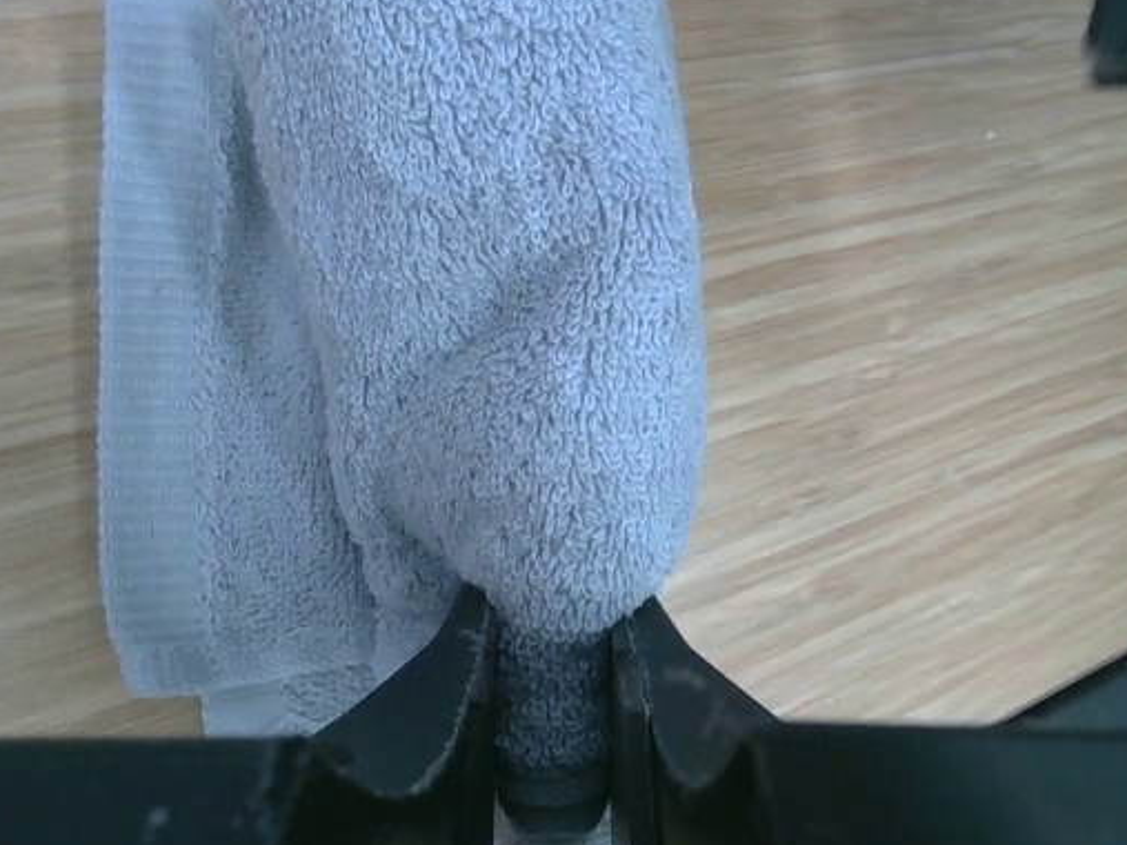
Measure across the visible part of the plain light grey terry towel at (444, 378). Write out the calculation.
Physical span ≈ 9.2 cm
Opposite edges: (103, 378), (703, 378)
Span in pixels = 703 - 103 = 600 px
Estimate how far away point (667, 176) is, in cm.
13.1
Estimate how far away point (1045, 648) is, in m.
0.23
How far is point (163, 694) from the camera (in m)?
0.14
